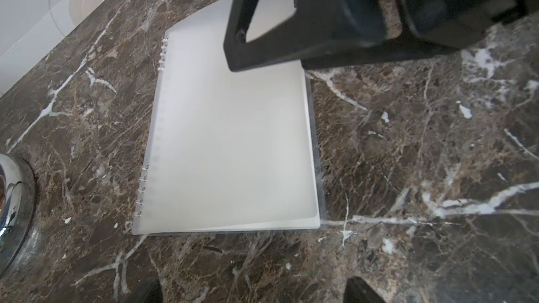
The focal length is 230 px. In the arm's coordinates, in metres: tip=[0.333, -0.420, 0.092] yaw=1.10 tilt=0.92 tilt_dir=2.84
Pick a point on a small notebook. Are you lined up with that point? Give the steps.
Small notebook: at (228, 175)
Going straight down, the gripper lands at: (275, 283)
Gap right in the image ≈ -0.037 m
Gap up in the image ≈ 0.077 m
Image right, in the arm's axes = (cos(yaw), sin(yaw)) = (cos(1.10), sin(1.10)) = (0.454, 0.891)
Image up, in the arm's axes = (-sin(yaw), cos(yaw)) = (-0.891, 0.454)
Move = gap right × image right + gap up × image up = -0.037 × (0.454, 0.891) + 0.077 × (-0.891, 0.454) = (-0.085, 0.002) m
New position = tip + move = (0.333, -0.420) + (-0.085, 0.002) = (0.248, -0.418) m
Length of the move = √((-0.085)² + 0.002²) = 0.085 m
Lined up (within 0.02 m)? 0.085 ≥ 0.02, so no
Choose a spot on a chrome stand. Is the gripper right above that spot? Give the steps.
Chrome stand: at (12, 219)
Going straight down, the gripper lands at: (275, 283)
Gap right in the image ≈ -0.248 m
Gap up in the image ≈ 0.049 m
Image right, in the arm's axes = (cos(yaw), sin(yaw)) = (cos(1.10), sin(1.10)) = (0.454, 0.891)
Image up, in the arm's axes = (-sin(yaw), cos(yaw)) = (-0.891, 0.454)
Move = gap right × image right + gap up × image up = -0.248 × (0.454, 0.891) + 0.049 × (-0.891, 0.454) = (-0.156, -0.199) m
New position = tip + move = (0.333, -0.420) + (-0.156, -0.199) = (0.177, -0.619) m
Length of the move = √((-0.156)² + (-0.199)²) = 0.253 m
Lined up (within 0.02 m)? 0.253 ≥ 0.02, so no
